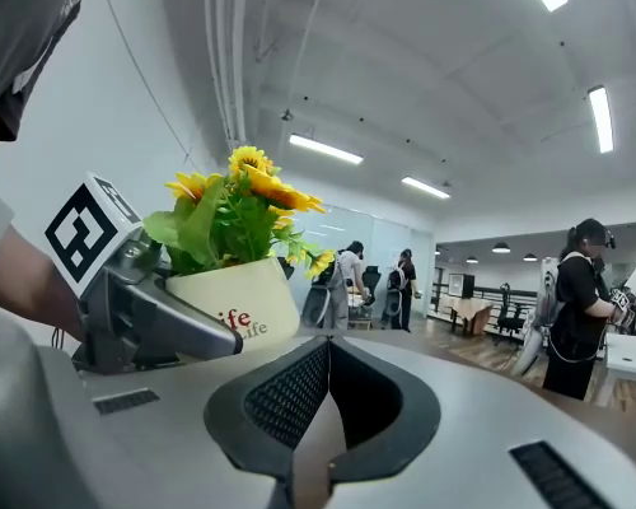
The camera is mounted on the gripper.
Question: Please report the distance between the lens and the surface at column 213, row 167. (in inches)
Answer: I'd say 127.2 in.

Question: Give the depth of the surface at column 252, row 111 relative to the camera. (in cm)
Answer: 256.3 cm or so.

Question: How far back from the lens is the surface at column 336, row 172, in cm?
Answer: Roughly 420.3 cm.

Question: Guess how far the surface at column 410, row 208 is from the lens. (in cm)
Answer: About 486.0 cm.

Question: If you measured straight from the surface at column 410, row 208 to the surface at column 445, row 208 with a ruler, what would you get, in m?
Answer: I get 1.198 m.

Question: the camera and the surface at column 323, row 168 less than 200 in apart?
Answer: yes

